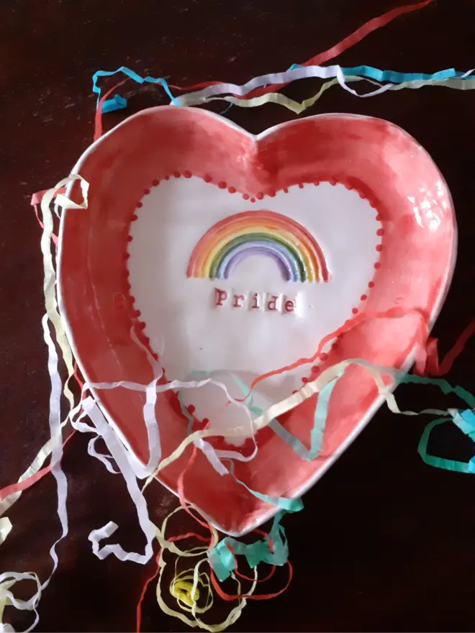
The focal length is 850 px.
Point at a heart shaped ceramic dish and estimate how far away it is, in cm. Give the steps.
Pixel: (251, 279)
Endpoints: (110, 417), (404, 132)
Size in pixels = sqrt((404 - 110)^2 + (417 - 132)^2) = 409 px
Real size: about 18.0 cm
Depth = focal length * real size / size in pixels = 850 * 18.0 / 409 = 37.4 cm
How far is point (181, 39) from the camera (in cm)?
39.8
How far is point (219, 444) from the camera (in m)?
0.366
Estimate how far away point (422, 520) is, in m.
0.378
